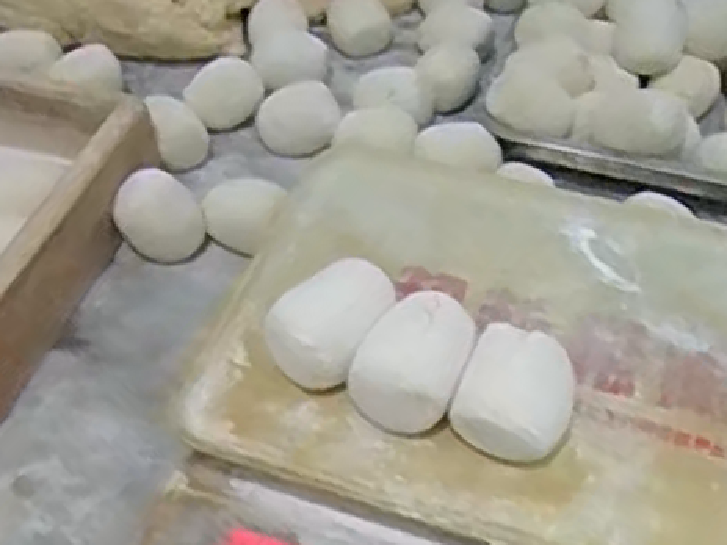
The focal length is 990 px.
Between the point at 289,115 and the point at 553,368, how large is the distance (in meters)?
0.365

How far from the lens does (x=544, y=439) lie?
0.432m

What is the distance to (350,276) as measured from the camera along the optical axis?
478 millimetres

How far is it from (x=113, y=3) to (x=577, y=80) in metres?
0.374

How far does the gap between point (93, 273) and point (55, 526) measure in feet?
0.640

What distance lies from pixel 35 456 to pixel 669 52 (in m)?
0.552

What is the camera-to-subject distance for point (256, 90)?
76.2 centimetres

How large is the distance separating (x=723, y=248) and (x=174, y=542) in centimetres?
33.2

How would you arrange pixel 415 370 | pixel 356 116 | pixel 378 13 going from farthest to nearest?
pixel 378 13
pixel 356 116
pixel 415 370

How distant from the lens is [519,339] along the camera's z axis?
1.476ft

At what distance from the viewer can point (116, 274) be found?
0.664 metres

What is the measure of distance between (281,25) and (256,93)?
7.4 cm

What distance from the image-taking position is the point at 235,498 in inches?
18.14

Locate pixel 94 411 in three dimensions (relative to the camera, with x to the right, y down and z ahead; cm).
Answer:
(-16.0, 8.3, 58.3)

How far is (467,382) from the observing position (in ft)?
1.459

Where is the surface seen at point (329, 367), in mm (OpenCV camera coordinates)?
(-16, 44, 455)

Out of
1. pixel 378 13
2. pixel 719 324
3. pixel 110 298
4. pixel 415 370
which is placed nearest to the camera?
pixel 415 370

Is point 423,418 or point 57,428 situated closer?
point 423,418

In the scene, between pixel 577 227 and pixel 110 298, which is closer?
pixel 577 227

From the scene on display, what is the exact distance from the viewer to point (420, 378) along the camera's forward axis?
1.435 ft

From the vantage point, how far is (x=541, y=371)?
440 mm

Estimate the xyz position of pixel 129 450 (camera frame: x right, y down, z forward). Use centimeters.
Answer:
(-13.5, 10.2, 56.3)

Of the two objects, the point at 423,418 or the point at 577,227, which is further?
the point at 577,227
